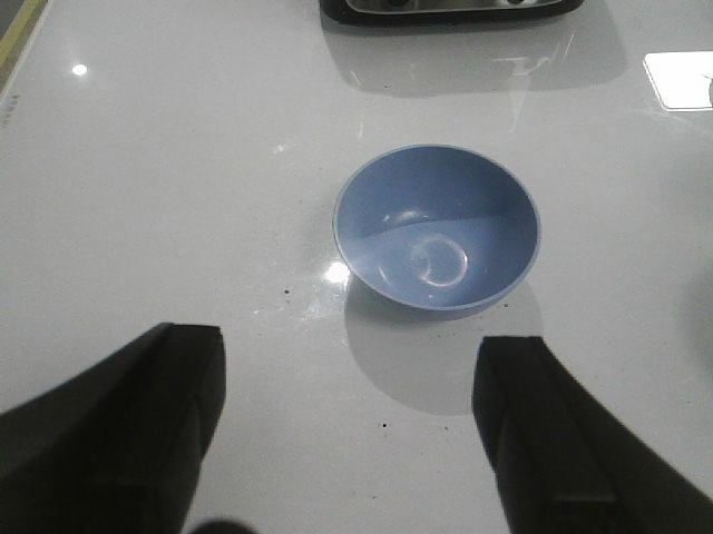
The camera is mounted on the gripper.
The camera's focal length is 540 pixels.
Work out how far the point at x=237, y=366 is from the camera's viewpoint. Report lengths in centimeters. Approx. 36.5 centimeters
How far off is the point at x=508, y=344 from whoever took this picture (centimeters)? Approx. 10.7 centimeters
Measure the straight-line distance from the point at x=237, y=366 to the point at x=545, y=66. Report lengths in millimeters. Approx. 391 millimeters
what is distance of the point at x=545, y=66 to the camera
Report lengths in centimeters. Approx. 52.0 centimeters
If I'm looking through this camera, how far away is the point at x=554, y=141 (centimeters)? Approx. 46.7 centimeters
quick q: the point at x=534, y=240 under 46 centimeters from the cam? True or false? True
